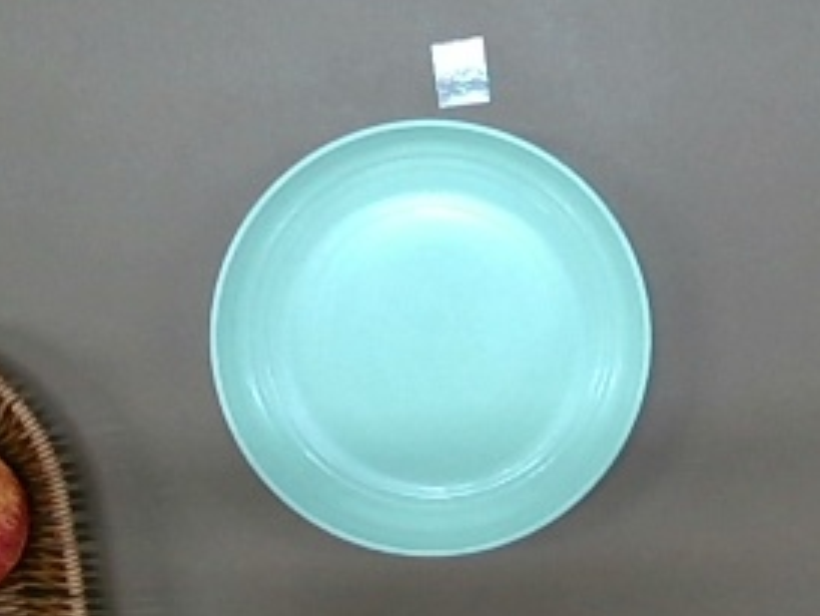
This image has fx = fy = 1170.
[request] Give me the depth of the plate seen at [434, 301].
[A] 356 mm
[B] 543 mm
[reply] B
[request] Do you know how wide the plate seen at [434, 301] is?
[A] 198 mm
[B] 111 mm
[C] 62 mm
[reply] A
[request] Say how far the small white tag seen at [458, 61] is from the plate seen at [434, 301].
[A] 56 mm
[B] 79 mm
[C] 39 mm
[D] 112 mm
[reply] D
